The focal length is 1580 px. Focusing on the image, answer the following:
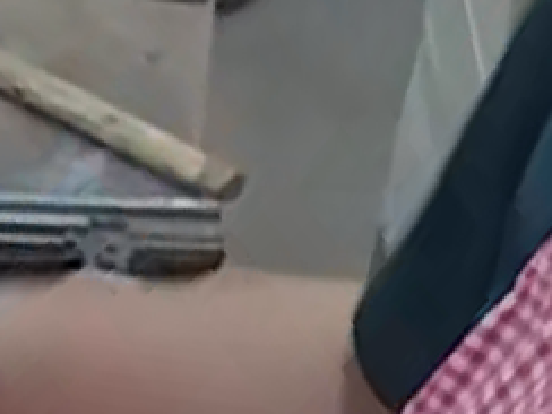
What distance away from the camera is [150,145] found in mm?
803

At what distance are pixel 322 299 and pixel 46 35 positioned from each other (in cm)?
50.8

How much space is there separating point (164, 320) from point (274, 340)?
3.1cm

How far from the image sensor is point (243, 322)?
44.2 cm

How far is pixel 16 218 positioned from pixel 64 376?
27.9 cm

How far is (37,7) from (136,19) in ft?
0.203

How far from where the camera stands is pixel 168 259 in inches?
26.44

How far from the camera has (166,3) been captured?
967 mm

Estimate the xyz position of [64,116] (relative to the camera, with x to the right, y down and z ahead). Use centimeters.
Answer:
(-11.0, -4.7, 81.4)

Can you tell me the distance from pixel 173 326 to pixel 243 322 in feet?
0.065

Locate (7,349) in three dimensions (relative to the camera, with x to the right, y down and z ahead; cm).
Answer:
(-7.1, 3.8, 41.7)

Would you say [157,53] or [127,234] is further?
[157,53]

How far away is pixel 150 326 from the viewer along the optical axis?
1.429 feet

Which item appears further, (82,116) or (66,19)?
(66,19)

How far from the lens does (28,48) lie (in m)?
0.891

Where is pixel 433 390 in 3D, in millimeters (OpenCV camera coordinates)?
(26, 30, 266)

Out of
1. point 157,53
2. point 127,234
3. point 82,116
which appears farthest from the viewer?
point 157,53

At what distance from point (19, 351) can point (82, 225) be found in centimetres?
26.7

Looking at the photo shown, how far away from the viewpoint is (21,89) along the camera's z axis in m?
0.834

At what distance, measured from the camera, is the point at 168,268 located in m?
0.667

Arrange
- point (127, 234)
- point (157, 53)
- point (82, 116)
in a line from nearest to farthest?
point (127, 234) → point (82, 116) → point (157, 53)

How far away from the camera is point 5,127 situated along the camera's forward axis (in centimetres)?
80.0
